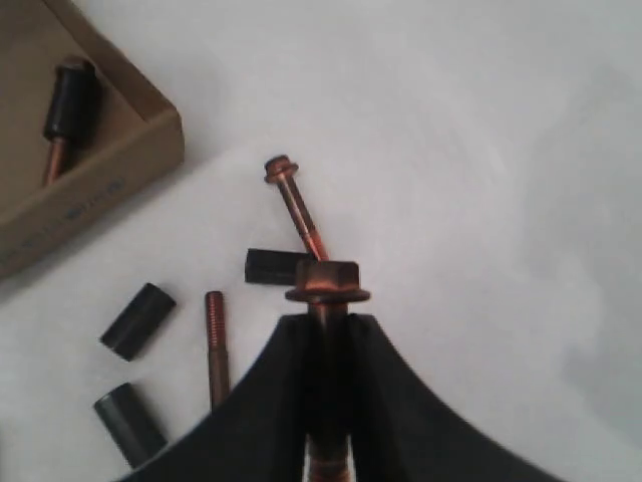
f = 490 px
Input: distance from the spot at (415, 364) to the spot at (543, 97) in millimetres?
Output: around 183 mm
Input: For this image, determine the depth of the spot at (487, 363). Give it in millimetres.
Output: around 259 mm
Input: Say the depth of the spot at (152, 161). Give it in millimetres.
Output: around 225 mm
